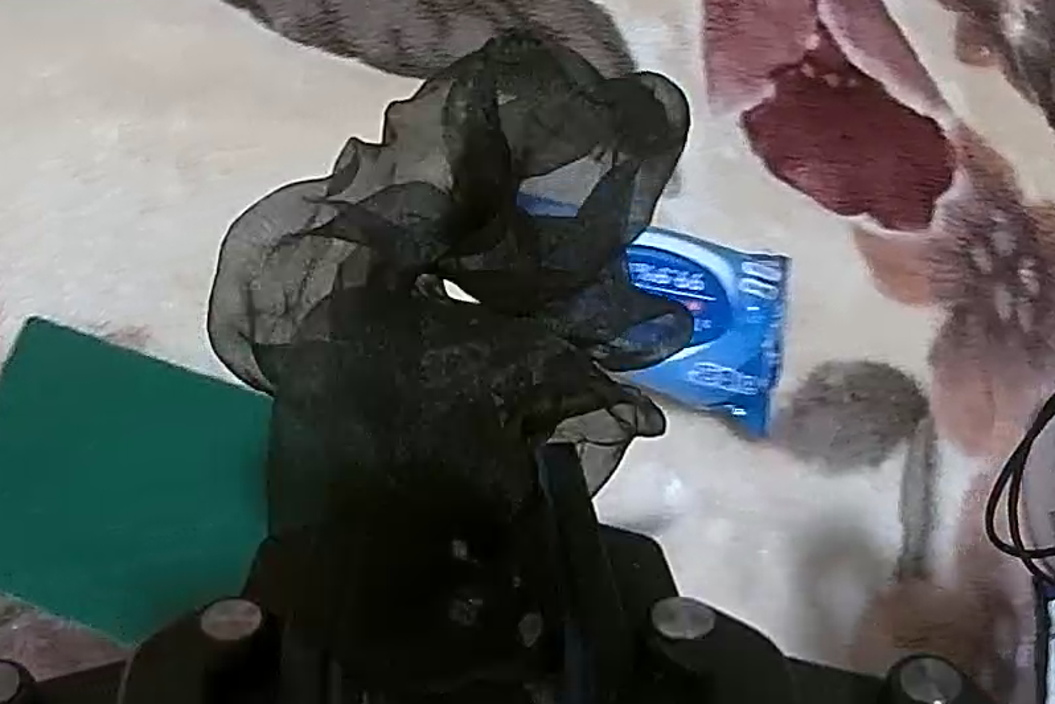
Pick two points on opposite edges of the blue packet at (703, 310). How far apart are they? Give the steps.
Actual size ≈ 6.2 cm
Edge pixels: (685, 403), (716, 245)
Apparent size = √((716 - 685)² + (403 - 245)²) = 161 px
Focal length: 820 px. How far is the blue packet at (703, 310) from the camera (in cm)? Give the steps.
Distance from the camera = focal length × actual size / apparent size = 820 × 6.2 / 161 = 31.6 cm
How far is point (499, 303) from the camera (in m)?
0.107
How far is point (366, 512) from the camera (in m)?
0.097
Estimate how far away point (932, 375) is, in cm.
32.1
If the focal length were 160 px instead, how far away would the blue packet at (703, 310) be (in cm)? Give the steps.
Distance from the camera = focal length × actual size / apparent size = 160 × 6.2 / 161 = 6.2 cm
